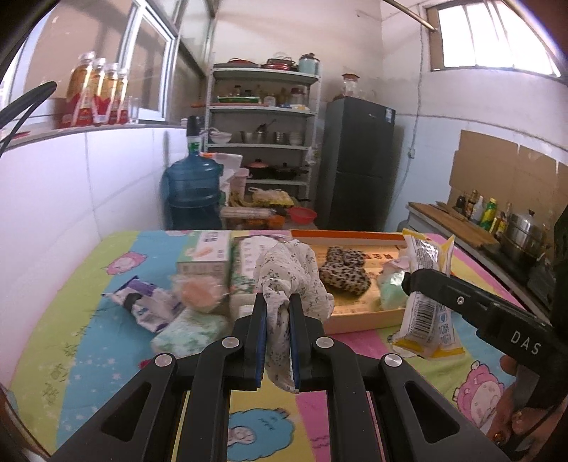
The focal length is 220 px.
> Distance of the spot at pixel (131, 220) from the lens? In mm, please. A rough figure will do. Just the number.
588
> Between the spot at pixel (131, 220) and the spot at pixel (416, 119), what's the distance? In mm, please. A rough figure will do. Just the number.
2312
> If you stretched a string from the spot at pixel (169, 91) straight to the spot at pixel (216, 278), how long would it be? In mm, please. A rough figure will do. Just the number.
1229
